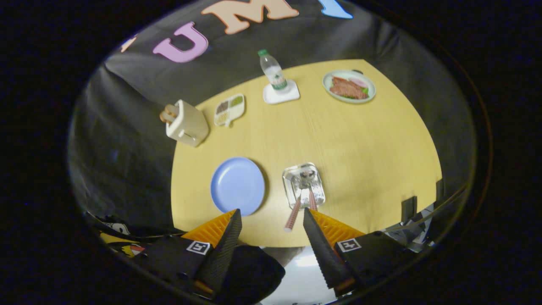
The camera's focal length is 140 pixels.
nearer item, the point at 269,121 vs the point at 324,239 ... the point at 324,239
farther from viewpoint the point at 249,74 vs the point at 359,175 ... the point at 249,74
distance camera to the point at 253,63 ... 0.540 m
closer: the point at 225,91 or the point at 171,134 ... the point at 171,134
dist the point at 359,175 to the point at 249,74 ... 0.733 m
